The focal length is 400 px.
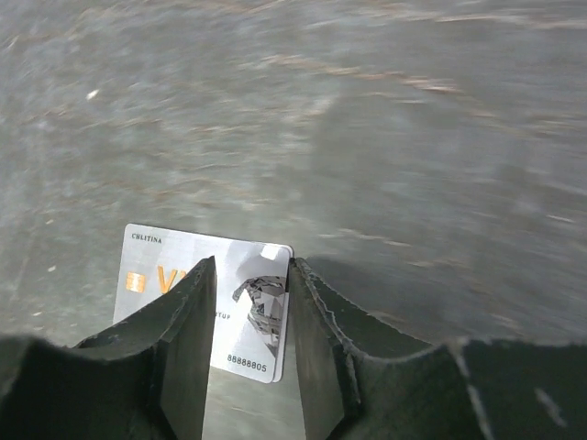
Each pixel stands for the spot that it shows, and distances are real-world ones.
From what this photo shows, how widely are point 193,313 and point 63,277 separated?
146 mm

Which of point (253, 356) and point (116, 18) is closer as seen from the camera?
point (253, 356)

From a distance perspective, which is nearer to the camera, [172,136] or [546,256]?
[546,256]

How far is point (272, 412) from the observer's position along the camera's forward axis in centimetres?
15.4

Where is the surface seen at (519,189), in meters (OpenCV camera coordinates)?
(0.071, -0.010, 0.131)

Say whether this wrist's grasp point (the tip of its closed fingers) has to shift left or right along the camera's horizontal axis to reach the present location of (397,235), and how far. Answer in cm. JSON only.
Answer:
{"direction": "right", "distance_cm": 5.2}

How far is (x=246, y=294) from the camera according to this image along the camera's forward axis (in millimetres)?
162

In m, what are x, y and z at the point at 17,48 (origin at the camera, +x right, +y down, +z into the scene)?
(-0.170, -0.106, 0.228)

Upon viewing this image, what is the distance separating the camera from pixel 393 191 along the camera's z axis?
144 mm

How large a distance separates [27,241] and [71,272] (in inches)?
1.60

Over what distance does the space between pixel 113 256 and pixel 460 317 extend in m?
0.15

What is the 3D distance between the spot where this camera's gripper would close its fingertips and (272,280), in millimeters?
14

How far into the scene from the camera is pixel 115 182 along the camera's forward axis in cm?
19.2

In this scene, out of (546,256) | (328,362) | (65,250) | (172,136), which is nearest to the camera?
(328,362)

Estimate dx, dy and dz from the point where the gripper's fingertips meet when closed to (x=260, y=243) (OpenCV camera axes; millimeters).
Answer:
(2, -8, 13)

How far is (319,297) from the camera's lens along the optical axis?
10.2 centimetres

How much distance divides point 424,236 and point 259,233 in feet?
0.20

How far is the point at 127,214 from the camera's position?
0.19m

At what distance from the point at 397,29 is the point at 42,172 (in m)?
0.20

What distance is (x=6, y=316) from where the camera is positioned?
8.47 inches

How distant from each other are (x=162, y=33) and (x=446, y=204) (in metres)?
0.15

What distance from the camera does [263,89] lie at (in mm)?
166

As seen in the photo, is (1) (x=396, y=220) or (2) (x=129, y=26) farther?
(2) (x=129, y=26)

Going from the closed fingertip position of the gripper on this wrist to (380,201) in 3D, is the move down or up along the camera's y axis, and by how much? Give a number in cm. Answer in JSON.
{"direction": "up", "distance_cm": 2.4}

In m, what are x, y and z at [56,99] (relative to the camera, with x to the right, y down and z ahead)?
(-0.134, -0.068, 0.212)

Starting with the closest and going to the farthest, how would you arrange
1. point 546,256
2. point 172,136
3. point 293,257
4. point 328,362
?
point 328,362
point 546,256
point 293,257
point 172,136

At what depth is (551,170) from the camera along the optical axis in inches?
5.06
